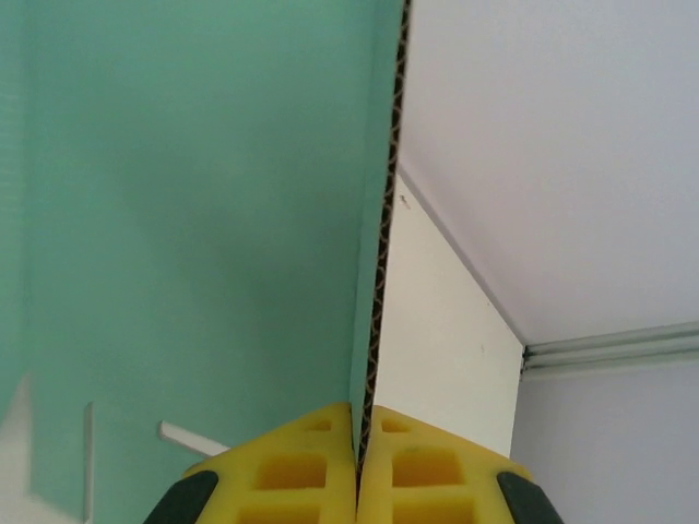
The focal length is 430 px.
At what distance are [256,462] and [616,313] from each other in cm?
63.2

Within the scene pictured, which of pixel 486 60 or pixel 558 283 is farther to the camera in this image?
pixel 558 283

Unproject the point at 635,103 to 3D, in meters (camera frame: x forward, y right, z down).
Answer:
(0.392, 0.264, -0.147)

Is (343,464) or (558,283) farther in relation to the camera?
(558,283)

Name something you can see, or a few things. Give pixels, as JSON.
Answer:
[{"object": "box", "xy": [197, 218]}]

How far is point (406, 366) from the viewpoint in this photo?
1.368 ft

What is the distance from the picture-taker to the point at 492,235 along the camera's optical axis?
0.562 meters

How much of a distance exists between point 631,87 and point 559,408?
0.427 metres

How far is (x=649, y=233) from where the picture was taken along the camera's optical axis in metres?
0.475

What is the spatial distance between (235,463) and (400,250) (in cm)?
40.3

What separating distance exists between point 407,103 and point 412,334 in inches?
10.08

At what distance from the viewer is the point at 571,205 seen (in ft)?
1.603

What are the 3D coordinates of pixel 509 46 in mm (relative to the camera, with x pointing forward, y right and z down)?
(401, 150, -204)

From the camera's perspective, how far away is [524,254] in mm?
562

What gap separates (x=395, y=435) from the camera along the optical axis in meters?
0.075

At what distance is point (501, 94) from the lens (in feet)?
1.423

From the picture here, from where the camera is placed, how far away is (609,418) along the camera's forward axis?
545 mm
